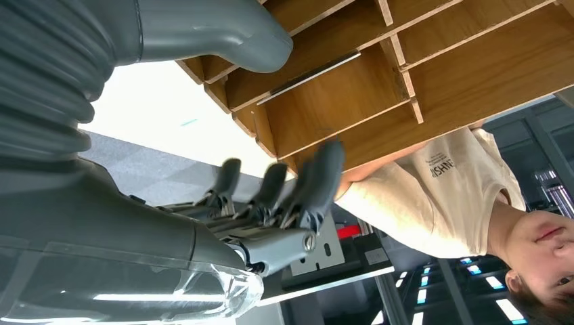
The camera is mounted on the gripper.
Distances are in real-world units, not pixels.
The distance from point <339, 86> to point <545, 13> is 13.1 cm.
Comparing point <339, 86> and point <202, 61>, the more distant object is point <339, 86>.
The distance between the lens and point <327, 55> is 15.5 cm.
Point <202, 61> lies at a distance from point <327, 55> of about 7.0 cm.
